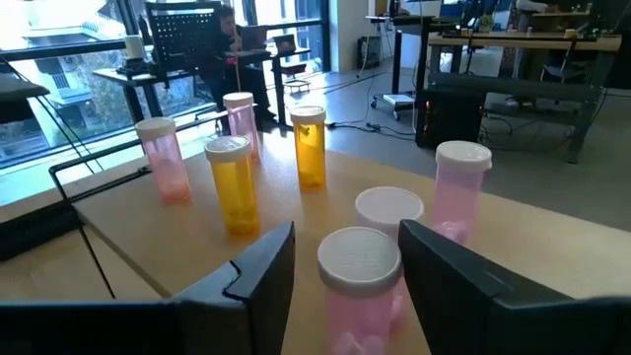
- How much distance separates the camera from the point at column 63, row 272 (m)? Digits only.
= 0.39
- Based on this photo, what's the distance between the point at column 505, row 149 and the point at column 583, row 114 (m)? Digits only.
= 0.57
- What's the depth to the point at column 143, row 126 (m)? Digits only.
= 0.22
- How far back from the lens is the point at column 505, row 149 (m)? Digits only.
= 2.68
- What's the distance from my viewpoint to the point at column 357, row 146 (m)? Digits only.
= 2.71
